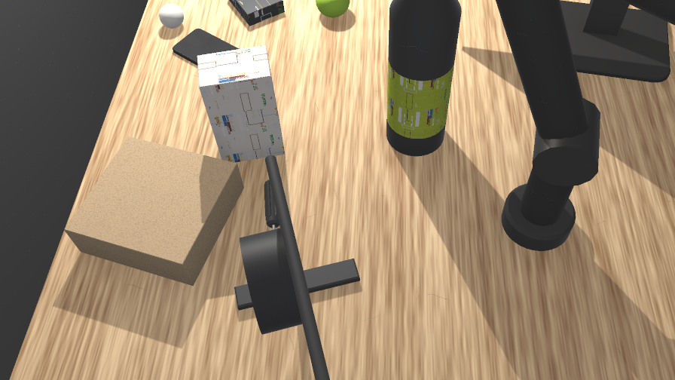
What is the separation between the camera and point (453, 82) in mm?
1017

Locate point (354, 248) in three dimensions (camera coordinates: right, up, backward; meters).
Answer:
(0.023, -0.079, -0.845)

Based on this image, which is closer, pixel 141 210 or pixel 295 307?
pixel 295 307

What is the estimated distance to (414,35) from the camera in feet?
2.456

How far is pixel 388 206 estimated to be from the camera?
2.892 feet

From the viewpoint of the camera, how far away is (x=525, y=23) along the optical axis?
57.1 cm

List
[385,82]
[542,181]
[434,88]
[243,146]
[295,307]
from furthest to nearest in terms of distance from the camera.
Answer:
[385,82]
[243,146]
[434,88]
[542,181]
[295,307]

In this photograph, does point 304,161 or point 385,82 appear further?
point 385,82

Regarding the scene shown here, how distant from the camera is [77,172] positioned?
151.2 cm

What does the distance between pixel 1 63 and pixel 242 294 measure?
763mm

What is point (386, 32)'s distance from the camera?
3.595 ft

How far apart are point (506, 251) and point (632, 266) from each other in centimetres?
15.9

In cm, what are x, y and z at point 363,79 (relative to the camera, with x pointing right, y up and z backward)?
(4.3, 18.2, -103.0)

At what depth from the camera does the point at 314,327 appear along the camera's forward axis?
1.619 feet

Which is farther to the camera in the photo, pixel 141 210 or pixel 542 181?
pixel 141 210

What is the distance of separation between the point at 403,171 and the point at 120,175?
1.307 ft

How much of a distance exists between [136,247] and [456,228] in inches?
16.63

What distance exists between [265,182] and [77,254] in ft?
0.901

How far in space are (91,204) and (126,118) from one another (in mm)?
215

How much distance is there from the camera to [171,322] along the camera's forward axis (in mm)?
795

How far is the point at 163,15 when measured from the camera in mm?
1096

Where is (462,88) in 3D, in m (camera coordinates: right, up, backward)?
(0.202, 0.163, -1.008)

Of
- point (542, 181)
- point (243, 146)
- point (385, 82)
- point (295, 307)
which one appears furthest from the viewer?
point (385, 82)
